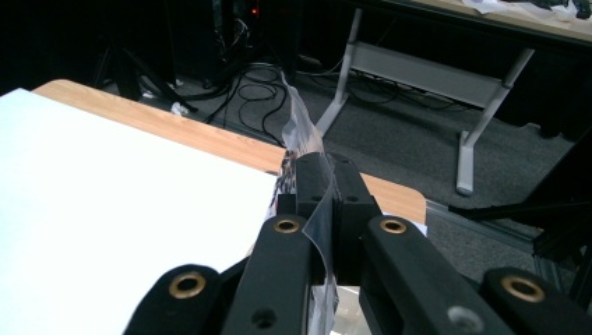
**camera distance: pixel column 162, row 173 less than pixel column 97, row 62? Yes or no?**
yes

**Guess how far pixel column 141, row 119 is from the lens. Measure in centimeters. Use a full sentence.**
Pixel column 141, row 119 sits 57.6 centimetres from the camera.

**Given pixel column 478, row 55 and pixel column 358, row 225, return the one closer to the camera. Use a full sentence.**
Between pixel column 478, row 55 and pixel column 358, row 225, the one closer to the camera is pixel column 358, row 225.

